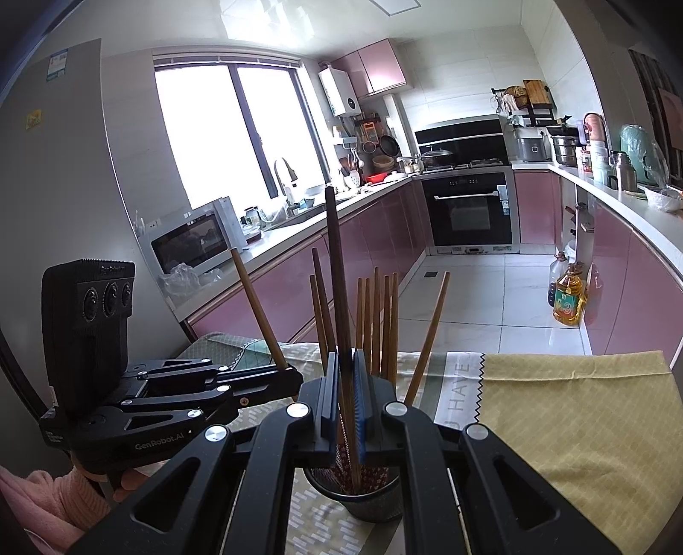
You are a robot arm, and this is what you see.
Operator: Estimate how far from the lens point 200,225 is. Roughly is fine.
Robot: 0.9 m
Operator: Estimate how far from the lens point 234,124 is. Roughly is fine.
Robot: 1.4 m
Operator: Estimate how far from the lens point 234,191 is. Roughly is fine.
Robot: 1.5 m
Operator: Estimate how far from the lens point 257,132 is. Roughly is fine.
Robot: 1.6 m
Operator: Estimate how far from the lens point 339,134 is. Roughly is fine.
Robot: 2.1 m
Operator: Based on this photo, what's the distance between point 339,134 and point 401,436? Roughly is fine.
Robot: 2.5 m
